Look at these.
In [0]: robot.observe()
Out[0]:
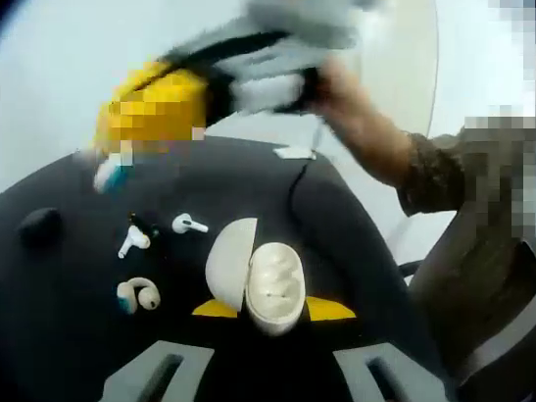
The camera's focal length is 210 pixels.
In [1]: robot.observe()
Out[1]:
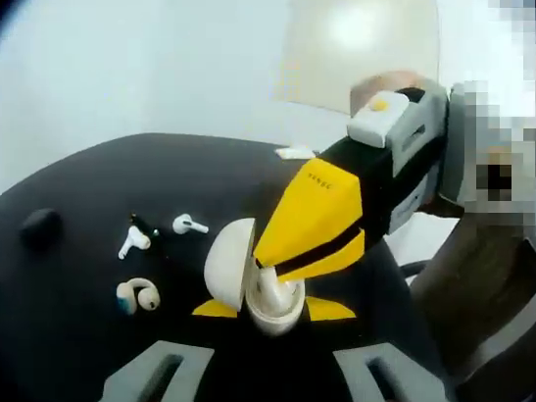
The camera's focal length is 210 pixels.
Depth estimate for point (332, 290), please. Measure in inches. 5.4
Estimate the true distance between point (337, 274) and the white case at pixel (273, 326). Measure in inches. 3.6
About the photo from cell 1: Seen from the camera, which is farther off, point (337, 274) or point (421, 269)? point (421, 269)
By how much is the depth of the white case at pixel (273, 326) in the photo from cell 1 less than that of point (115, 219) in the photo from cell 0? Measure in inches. 3.7
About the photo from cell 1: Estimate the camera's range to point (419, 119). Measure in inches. 2.9
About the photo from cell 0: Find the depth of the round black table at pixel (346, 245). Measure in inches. 7.5
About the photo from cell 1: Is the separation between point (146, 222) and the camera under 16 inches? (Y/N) Y
